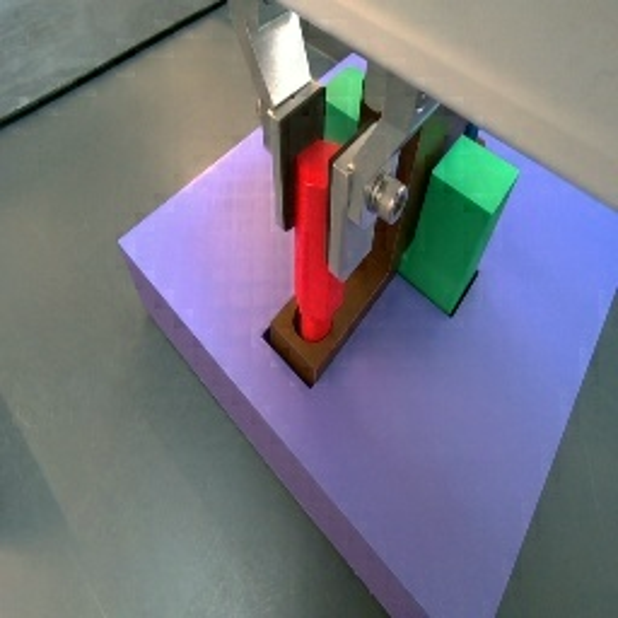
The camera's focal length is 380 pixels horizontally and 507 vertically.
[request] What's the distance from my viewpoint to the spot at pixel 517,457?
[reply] Around 167 millimetres
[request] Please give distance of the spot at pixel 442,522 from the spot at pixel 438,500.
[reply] Around 7 millimetres
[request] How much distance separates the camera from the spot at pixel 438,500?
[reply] Around 158 millimetres
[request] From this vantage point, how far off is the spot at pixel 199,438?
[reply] Around 223 millimetres
